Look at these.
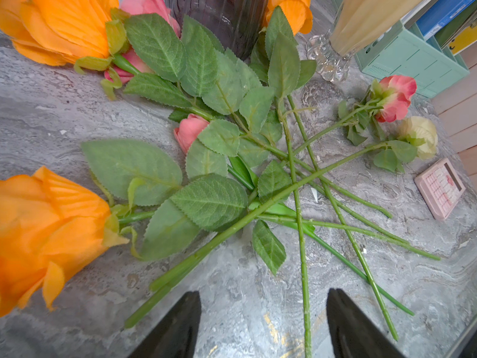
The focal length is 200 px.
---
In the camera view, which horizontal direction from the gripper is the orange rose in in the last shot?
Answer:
Left
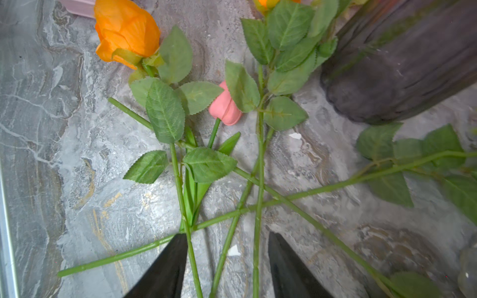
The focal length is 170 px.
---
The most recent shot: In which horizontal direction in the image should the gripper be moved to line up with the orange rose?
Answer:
Left
